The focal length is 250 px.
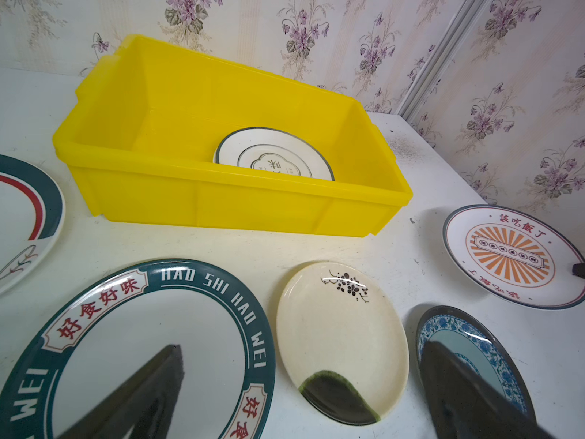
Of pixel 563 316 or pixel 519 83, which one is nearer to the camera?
pixel 563 316

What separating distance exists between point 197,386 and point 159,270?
0.103 meters

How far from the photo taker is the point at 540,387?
311mm

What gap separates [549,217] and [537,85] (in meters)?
0.286

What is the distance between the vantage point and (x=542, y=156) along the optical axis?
0.548m

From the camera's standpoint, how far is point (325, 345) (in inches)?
10.20

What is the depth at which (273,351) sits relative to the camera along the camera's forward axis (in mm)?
228

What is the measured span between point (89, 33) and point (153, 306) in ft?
1.430

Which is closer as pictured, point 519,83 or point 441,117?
point 519,83

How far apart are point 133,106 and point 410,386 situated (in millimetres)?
462

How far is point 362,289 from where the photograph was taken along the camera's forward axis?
309 mm

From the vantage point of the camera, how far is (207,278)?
0.255 m

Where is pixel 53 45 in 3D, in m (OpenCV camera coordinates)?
(-0.368, -0.251, 0.395)

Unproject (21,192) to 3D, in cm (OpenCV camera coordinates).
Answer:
(-27.3, -2.6, 26.2)

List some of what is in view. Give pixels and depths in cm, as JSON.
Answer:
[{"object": "teal-rimmed lettered plate", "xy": [139, 311], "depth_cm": 22.8}]

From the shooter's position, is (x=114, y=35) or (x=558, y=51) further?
(x=558, y=51)

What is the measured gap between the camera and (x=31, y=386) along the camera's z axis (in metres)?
0.177

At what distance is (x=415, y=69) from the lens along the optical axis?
0.717 metres
